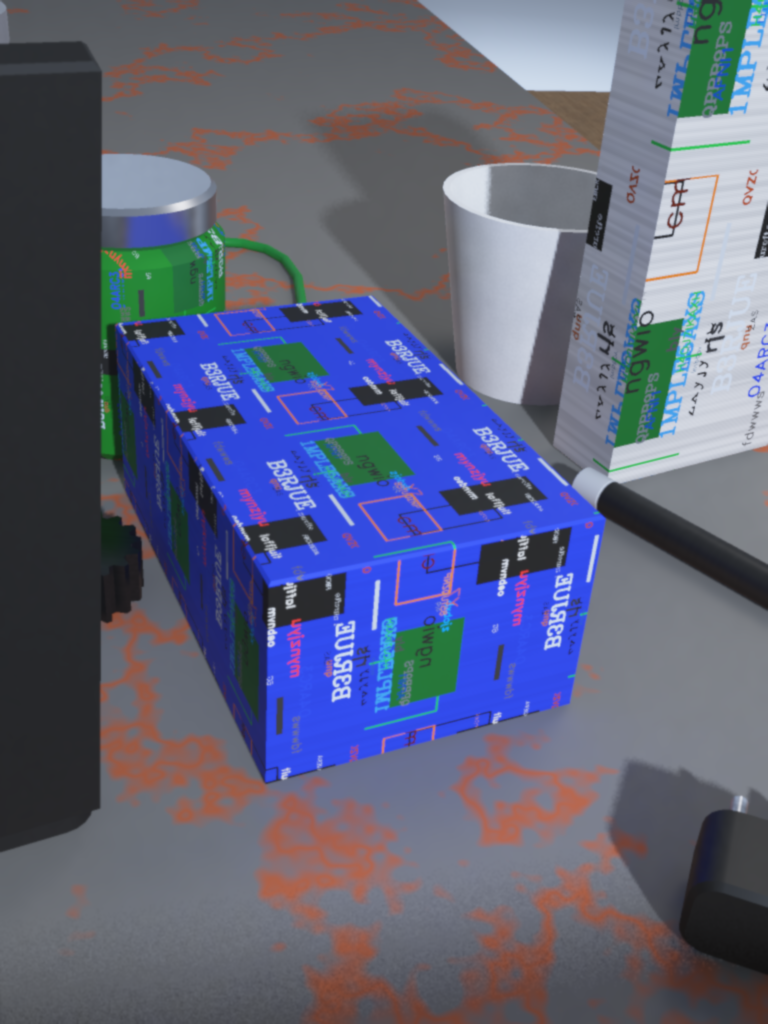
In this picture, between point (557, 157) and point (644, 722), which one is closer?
point (644, 722)

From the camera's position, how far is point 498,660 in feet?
1.087

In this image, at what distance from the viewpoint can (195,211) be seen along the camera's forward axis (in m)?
0.417

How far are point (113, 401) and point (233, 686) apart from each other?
147 millimetres

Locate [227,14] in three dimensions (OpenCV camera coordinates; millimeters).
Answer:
(-157, -499, 1201)

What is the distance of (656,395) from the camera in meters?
0.450

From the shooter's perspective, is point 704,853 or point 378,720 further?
point 378,720

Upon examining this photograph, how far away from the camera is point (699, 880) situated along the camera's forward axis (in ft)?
0.899

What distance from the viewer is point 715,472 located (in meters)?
0.479

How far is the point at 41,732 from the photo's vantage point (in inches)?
10.47

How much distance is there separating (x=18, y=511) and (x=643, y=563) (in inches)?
10.19

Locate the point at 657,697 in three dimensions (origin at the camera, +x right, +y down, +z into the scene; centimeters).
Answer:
(8.2, 5.6, 36.1)

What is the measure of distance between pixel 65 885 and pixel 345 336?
20.0 centimetres

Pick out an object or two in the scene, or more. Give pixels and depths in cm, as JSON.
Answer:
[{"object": "cup", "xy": [515, 274], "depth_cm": 47.9}]

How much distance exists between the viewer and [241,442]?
340 millimetres

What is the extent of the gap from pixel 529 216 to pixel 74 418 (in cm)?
37.8

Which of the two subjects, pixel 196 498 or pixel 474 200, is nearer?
pixel 196 498

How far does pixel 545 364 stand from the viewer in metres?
0.504
